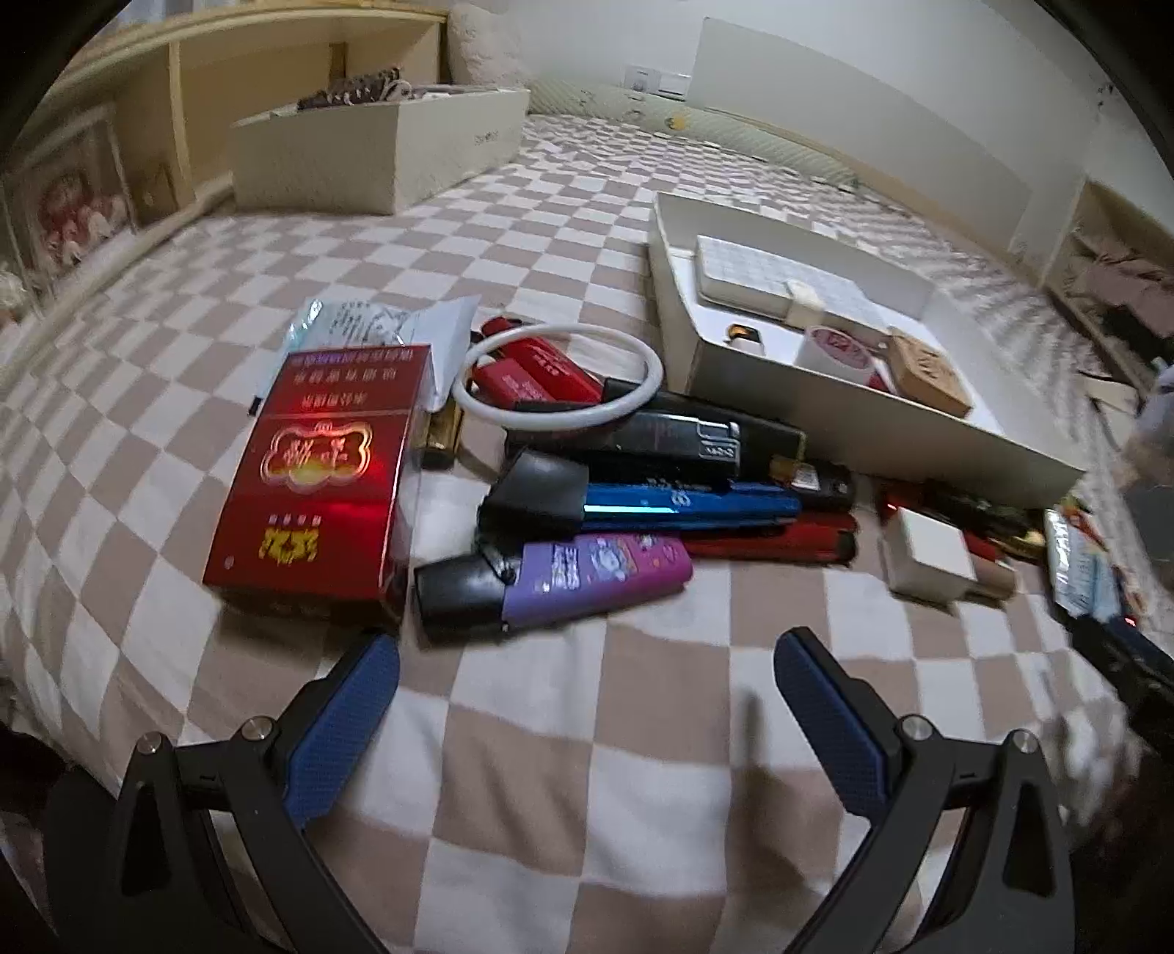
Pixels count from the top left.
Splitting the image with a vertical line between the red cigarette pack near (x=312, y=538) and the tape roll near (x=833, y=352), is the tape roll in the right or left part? right
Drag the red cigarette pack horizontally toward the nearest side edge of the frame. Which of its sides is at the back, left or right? right
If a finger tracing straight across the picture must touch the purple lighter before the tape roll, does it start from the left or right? left
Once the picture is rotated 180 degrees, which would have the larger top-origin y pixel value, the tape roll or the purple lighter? the tape roll
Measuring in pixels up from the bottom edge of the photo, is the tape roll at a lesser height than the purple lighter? no
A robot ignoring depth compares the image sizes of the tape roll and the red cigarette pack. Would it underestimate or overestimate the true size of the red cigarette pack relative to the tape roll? overestimate
